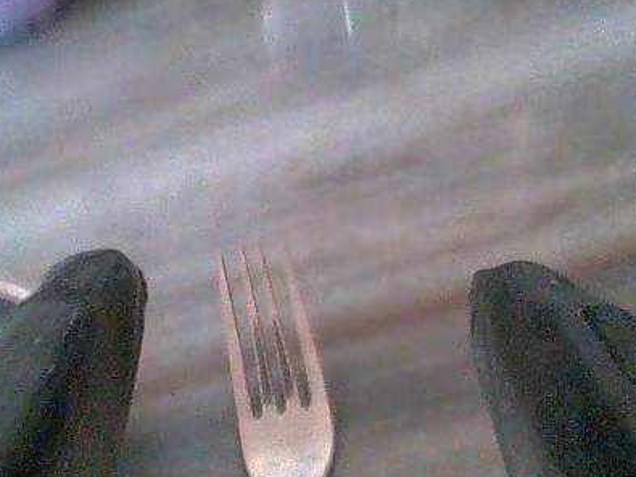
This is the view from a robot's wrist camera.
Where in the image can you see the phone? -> I can't find the phone in this picture.
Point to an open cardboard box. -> There isn't an open cardboard box in this view.
